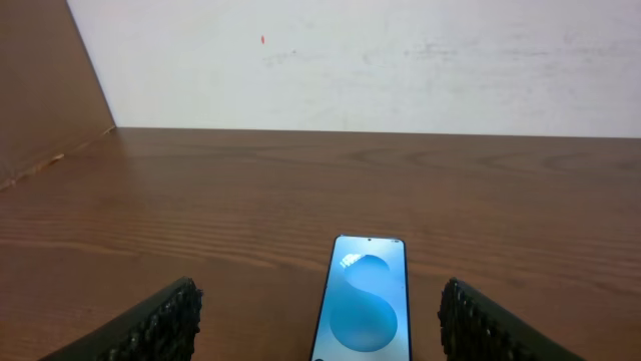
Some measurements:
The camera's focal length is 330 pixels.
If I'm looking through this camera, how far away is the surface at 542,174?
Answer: Roughly 46.0 centimetres from the viewpoint.
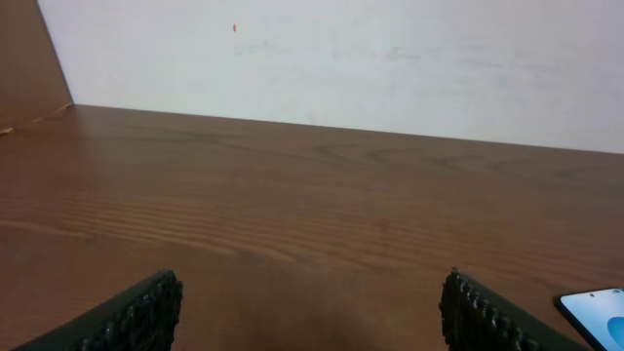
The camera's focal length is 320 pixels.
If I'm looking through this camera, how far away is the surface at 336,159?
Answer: Roughly 50.9 centimetres from the viewpoint.
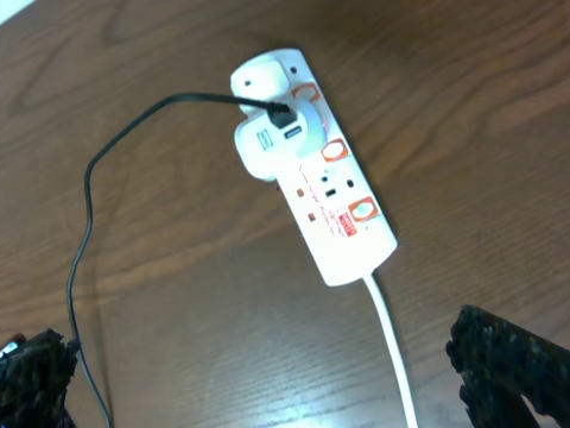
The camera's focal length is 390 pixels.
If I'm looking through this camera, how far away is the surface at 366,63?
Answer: Roughly 34.7 centimetres from the viewpoint.
